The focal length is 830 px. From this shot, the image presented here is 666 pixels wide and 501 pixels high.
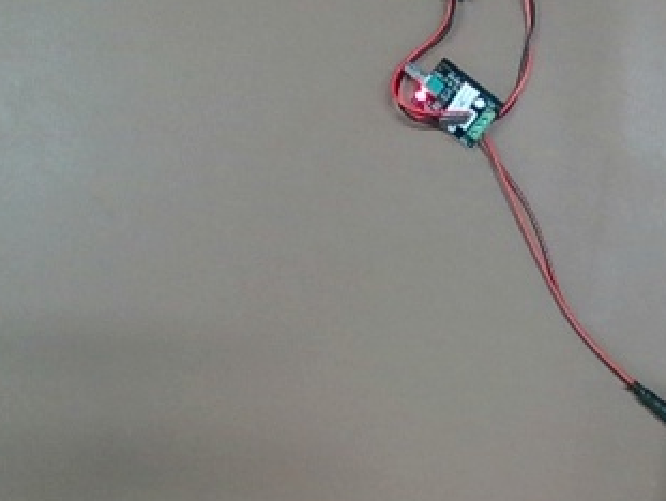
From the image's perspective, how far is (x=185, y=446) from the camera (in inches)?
22.10

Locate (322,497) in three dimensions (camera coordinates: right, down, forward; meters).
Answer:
(-0.007, 0.167, 0.553)

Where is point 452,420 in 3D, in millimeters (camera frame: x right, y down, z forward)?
(80, 114, 543)

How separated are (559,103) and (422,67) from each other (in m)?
0.091

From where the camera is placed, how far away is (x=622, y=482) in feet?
1.747

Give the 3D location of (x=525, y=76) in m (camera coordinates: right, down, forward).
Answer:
(0.124, -0.112, 0.534)

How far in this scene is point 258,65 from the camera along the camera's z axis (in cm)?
55.1

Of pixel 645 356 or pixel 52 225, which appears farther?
pixel 52 225

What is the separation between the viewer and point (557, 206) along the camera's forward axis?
0.534 m

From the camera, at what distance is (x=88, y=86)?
0.562m

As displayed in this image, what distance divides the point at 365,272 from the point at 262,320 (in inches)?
2.94

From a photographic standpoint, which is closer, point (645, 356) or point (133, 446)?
point (645, 356)

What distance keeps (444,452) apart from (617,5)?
0.312m

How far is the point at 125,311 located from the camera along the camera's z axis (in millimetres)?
563

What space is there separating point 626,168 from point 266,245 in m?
0.240

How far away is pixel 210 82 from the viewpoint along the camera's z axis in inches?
21.84

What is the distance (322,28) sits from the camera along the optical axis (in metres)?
0.547

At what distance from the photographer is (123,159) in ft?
1.841

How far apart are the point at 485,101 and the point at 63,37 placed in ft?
0.891

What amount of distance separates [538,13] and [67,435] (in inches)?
16.35
